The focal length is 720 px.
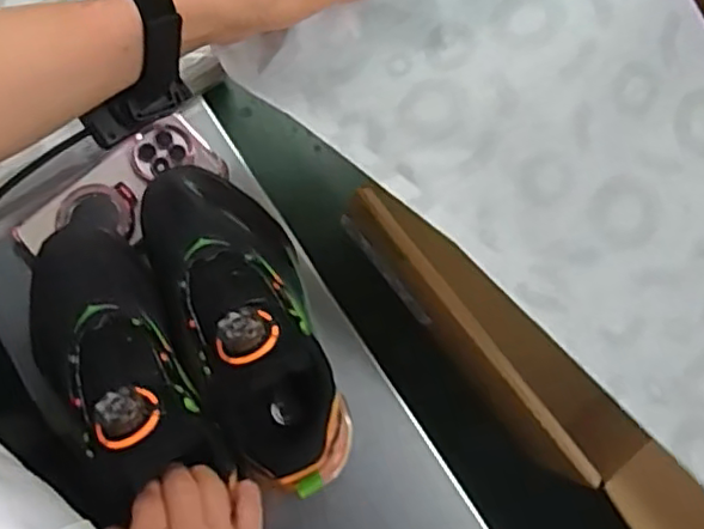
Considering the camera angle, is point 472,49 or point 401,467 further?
point 401,467

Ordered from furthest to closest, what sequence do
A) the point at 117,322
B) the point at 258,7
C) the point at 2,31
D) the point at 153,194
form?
the point at 153,194 → the point at 117,322 → the point at 258,7 → the point at 2,31

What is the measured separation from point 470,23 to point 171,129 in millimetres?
250

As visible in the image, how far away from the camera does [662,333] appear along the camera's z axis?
19.04 inches

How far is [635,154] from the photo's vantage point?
490 millimetres

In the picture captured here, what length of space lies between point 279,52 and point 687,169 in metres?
0.290

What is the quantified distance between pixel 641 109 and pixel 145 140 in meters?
0.373

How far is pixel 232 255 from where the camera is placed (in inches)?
19.71

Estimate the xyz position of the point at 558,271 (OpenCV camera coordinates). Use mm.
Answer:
(135, 4, 477)

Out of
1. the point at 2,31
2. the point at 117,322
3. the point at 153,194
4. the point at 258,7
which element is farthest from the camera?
the point at 153,194

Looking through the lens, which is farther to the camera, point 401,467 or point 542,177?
point 401,467

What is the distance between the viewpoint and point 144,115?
17.71 inches

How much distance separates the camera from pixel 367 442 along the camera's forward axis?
21.80 inches

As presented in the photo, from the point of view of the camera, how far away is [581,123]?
1.566 ft

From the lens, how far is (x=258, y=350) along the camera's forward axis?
1.429 ft

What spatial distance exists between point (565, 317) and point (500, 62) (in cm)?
17.4

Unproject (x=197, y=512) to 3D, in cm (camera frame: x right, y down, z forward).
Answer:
(-8.2, 13.3, 38.3)

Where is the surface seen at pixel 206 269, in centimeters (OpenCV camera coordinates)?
(-10.0, 0.4, 49.4)

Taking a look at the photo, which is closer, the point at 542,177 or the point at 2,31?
the point at 2,31

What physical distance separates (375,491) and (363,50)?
32.1cm

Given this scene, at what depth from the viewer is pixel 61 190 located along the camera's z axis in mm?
582

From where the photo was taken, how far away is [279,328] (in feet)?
1.468

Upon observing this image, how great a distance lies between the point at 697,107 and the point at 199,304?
1.196ft
